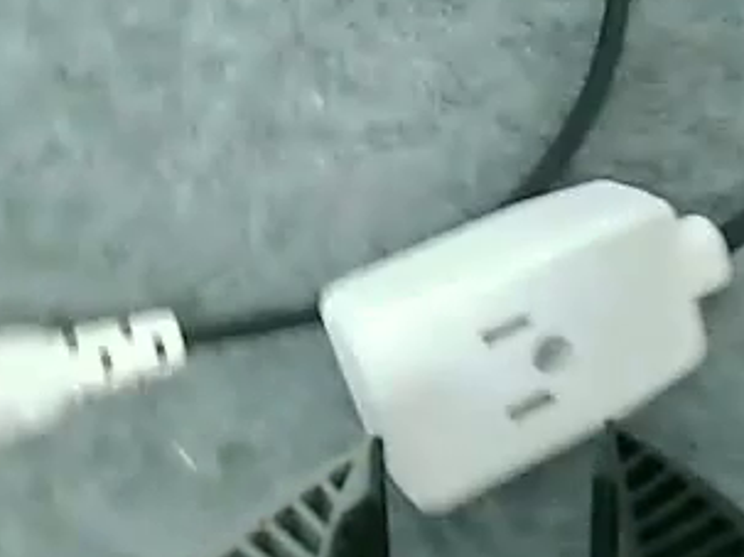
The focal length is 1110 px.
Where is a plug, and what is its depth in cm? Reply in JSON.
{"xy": [492, 344], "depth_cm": 14.6}
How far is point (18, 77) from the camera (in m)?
0.170
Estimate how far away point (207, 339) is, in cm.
16.3
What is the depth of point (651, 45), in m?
0.191
